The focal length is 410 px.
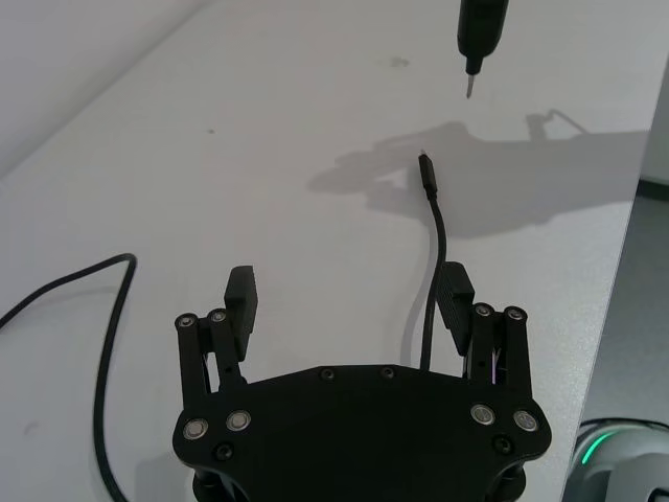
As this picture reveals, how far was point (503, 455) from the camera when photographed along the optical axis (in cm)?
9.3

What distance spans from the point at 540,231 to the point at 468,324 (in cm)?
14.2

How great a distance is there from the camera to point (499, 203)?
275 mm

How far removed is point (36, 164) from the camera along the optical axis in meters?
0.407

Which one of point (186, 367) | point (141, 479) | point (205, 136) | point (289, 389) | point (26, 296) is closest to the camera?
point (289, 389)

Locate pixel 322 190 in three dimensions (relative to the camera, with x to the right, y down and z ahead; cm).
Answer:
(-1.0, -4.9, 31.3)

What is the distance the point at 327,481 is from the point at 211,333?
0.072 m

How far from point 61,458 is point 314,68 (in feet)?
1.235

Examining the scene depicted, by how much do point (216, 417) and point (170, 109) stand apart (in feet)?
1.288

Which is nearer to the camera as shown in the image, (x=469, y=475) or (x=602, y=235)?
(x=469, y=475)

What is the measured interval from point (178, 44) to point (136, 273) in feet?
1.103

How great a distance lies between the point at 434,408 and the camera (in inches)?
4.05

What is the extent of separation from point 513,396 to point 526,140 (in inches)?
9.82

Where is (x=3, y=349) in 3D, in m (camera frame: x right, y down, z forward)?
(-0.231, 0.066, 0.284)

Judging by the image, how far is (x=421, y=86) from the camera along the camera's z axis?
362 mm

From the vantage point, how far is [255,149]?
14.02 inches

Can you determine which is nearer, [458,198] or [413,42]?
[458,198]

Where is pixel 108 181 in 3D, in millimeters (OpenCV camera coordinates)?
(-205, -67, 369)

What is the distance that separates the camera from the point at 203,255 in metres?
0.299

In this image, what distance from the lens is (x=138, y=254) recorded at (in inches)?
12.25

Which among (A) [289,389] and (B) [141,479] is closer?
(A) [289,389]

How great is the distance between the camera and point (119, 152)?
392 millimetres

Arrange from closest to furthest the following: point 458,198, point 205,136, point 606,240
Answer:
1. point 606,240
2. point 458,198
3. point 205,136
